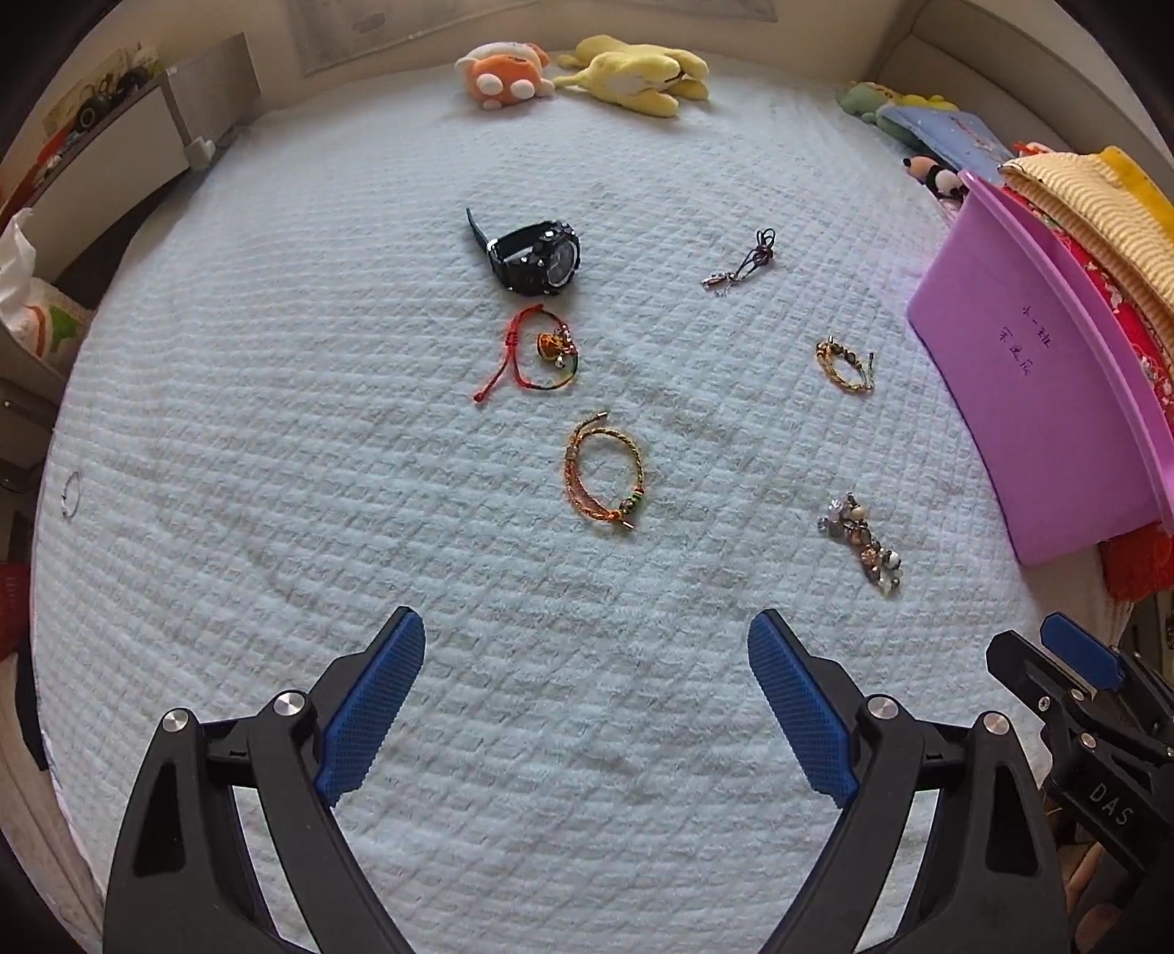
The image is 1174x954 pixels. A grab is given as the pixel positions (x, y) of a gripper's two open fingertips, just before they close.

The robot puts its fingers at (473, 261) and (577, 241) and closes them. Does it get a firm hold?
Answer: Yes

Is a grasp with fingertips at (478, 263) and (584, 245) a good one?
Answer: Yes

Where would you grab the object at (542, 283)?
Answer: [[481, 262], [585, 255]]

